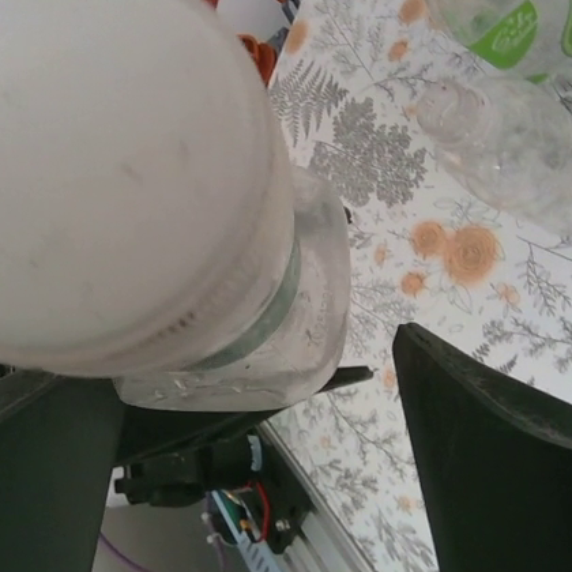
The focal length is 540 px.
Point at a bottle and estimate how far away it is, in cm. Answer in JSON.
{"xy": [507, 140], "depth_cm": 25.9}
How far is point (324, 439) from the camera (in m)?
0.49
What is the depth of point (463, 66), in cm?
43.6
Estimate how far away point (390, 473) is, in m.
0.43
